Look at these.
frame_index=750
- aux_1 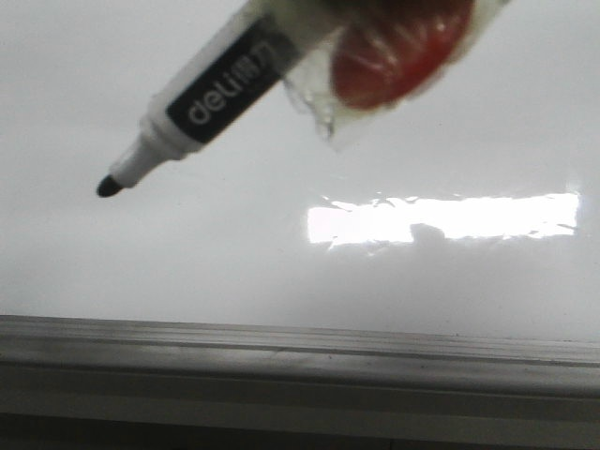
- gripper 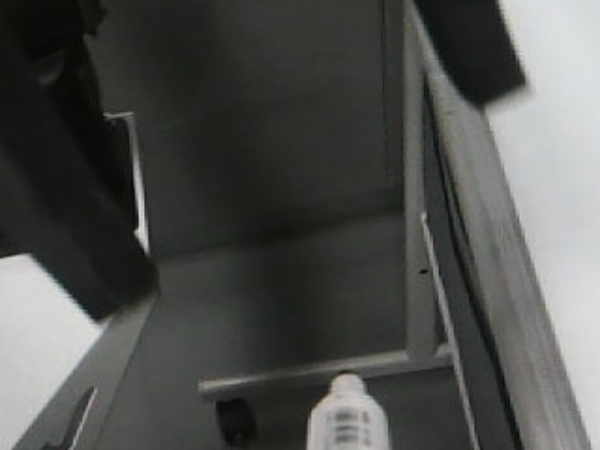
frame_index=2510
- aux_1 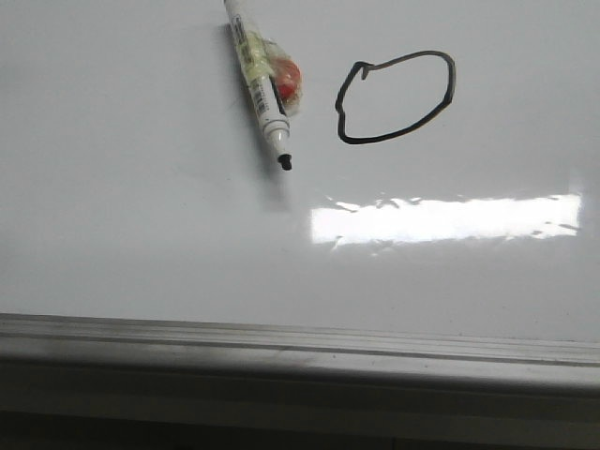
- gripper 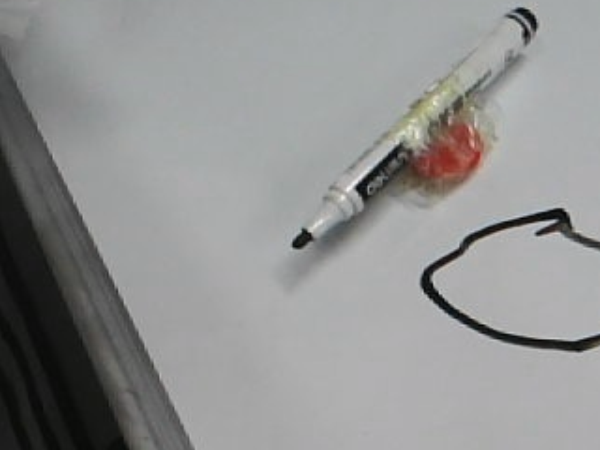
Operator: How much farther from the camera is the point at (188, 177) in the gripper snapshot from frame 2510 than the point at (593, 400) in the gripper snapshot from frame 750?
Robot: 0.140 m
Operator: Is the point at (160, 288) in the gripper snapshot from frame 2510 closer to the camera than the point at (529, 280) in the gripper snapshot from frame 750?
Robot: No
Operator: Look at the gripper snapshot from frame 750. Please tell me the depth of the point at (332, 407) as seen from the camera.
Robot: Roughly 0.117 m
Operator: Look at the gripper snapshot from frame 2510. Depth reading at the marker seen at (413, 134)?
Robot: Roughly 0.350 m
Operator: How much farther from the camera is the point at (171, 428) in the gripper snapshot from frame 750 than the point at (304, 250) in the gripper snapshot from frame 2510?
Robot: 1.000 m
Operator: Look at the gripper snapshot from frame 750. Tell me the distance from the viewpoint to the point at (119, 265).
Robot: Roughly 0.121 m
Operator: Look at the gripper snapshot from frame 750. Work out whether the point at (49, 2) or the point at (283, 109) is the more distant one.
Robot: The point at (283, 109)
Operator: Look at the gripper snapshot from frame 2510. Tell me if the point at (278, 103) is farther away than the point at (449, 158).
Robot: Yes
